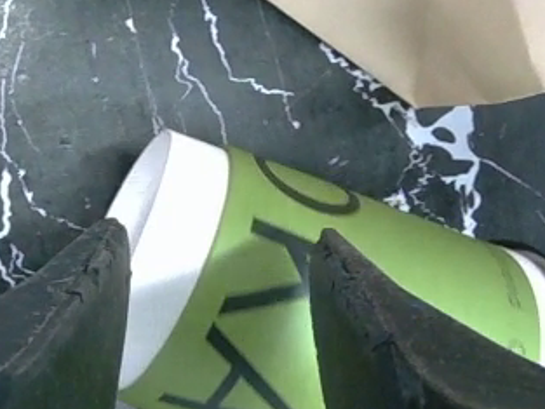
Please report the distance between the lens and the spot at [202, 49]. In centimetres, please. 21.7 centimetres.
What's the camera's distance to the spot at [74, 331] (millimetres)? 94 millimetres.
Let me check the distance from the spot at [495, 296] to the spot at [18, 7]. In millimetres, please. 140 millimetres.
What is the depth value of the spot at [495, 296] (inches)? 7.0 inches.
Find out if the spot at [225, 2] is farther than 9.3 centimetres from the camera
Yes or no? Yes.
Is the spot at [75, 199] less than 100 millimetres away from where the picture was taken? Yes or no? No.
